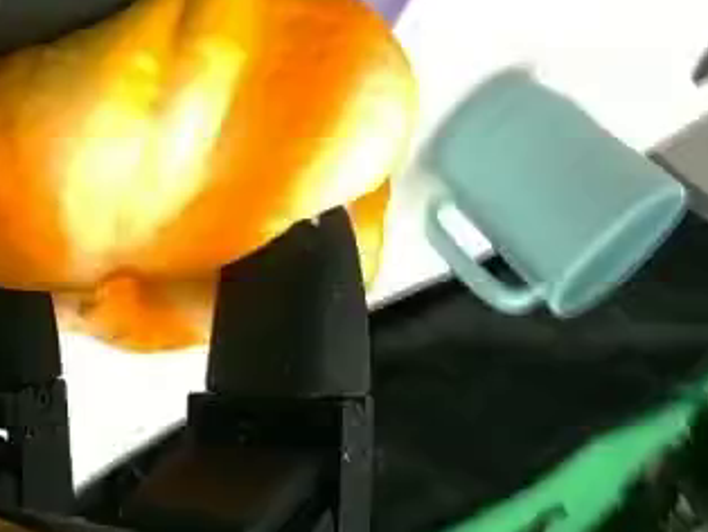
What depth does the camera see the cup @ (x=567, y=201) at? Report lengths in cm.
About 38.8 cm

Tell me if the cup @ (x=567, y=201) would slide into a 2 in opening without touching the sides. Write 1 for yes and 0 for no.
0

